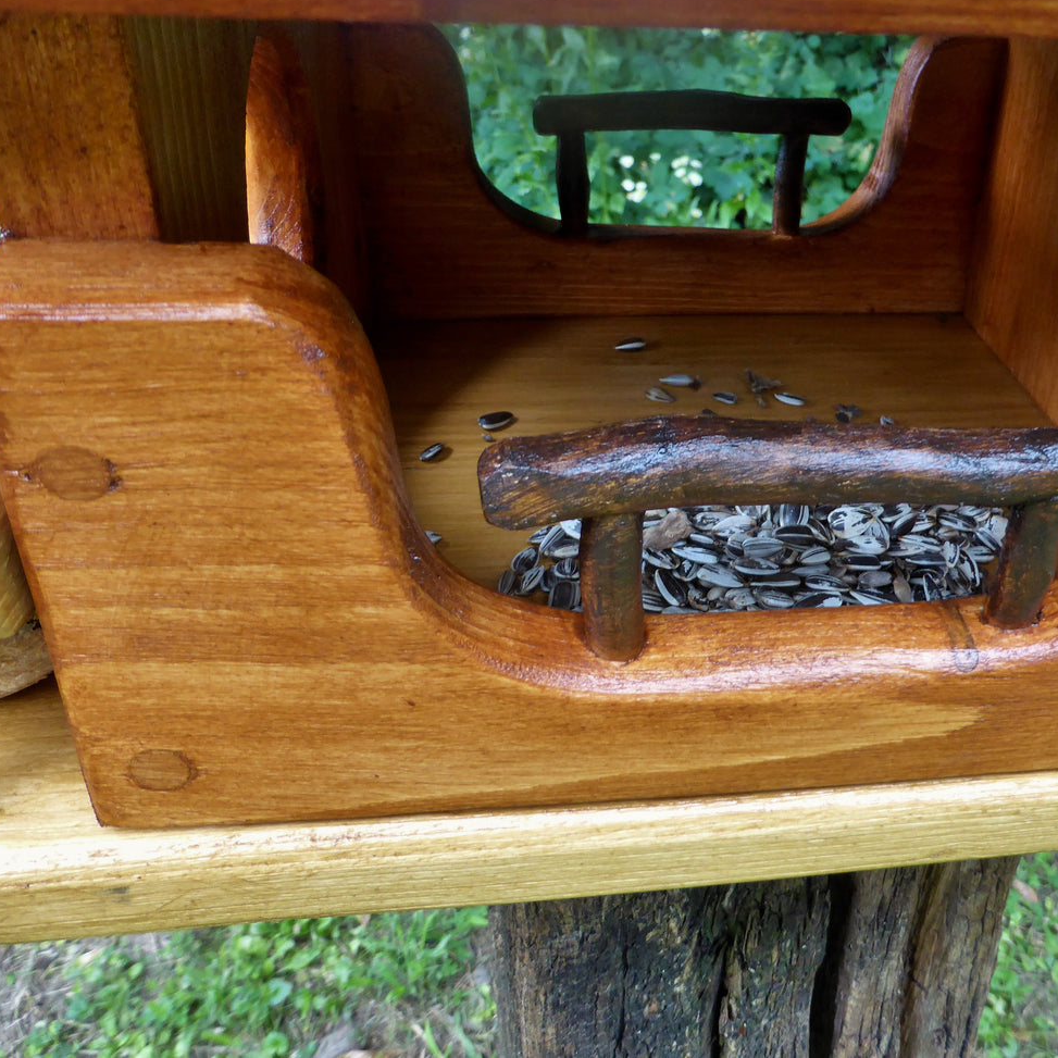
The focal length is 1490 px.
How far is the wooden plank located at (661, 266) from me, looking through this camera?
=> 74.6 cm
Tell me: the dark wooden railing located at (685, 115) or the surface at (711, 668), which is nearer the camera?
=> the surface at (711, 668)
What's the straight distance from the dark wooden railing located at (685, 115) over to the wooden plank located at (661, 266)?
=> 7.6 cm
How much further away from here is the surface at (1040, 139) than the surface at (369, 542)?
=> 27.8 cm
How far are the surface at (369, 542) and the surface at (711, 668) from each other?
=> 11.1 cm
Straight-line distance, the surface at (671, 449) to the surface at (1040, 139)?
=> 35.1 cm
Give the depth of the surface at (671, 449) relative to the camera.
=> 41.8 cm
